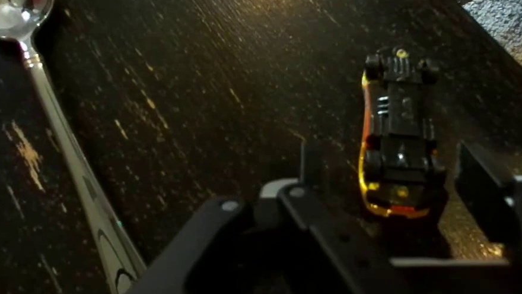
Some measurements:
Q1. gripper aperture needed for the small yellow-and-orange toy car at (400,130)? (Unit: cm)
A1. It's about 2.8 centimetres across.

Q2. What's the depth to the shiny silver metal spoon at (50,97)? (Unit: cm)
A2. Somewhere near 17.7 centimetres.

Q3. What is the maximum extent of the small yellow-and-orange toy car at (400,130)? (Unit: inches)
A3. Roughly 2.8 inches.

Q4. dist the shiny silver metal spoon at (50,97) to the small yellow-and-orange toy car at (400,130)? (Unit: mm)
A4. 141 millimetres or so.

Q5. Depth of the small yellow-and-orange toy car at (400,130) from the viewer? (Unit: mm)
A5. The small yellow-and-orange toy car at (400,130) sits about 166 millimetres away.

